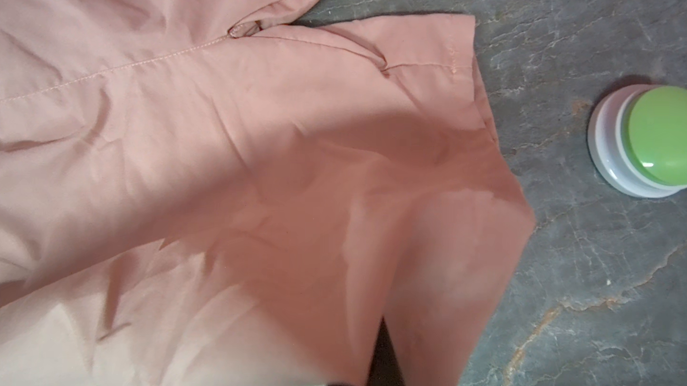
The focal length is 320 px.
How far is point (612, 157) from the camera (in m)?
0.252
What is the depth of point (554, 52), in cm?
28.0
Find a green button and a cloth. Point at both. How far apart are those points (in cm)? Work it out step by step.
Green button: at (671, 132), depth ~ 23.5 cm
Cloth: at (199, 184), depth ~ 24.0 cm
Gap across the image ~ 35.1 cm
Depth gap = 24.0 - 23.5 = 0.5 cm
Total distance = sqrt(gap across the image**2 + depth gap**2) = sqrt(35.1**2 + 0.5**2) = 35.1 cm
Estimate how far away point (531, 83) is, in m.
0.276
